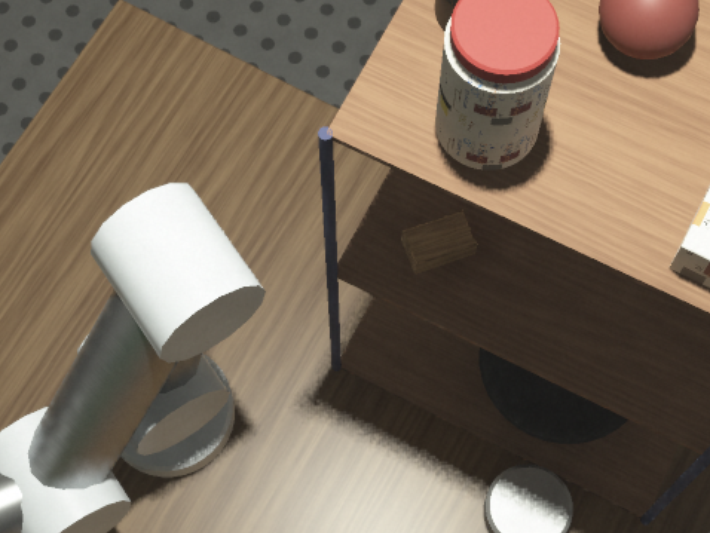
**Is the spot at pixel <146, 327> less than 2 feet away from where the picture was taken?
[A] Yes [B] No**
[B]

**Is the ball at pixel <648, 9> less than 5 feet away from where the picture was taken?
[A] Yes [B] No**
[A]

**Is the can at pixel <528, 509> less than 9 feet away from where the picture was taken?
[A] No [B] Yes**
[B]

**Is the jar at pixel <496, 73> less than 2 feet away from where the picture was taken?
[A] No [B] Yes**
[A]

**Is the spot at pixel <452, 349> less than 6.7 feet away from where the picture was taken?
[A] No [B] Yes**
[B]

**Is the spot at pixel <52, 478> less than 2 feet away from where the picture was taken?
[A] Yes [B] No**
[B]

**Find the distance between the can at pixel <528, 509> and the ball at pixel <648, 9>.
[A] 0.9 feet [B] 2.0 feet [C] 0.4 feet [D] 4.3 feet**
[B]

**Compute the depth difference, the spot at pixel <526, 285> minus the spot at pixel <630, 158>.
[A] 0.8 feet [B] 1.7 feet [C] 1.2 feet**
[A]

